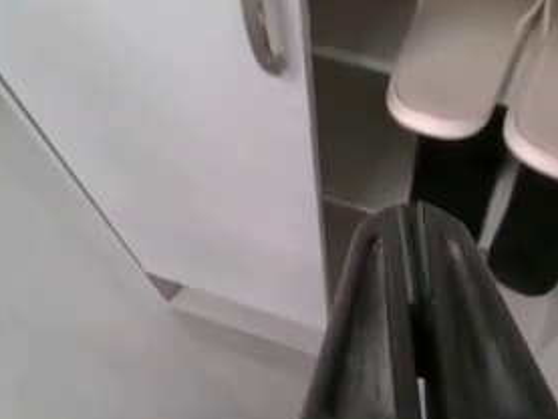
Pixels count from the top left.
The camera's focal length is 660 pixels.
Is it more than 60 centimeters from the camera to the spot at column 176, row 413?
Yes.
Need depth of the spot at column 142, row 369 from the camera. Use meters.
1.061
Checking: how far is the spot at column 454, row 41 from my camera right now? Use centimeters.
46.9
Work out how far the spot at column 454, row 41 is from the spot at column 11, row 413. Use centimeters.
92.7
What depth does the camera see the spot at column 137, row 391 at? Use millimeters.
1053
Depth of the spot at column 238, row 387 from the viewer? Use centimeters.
102.6
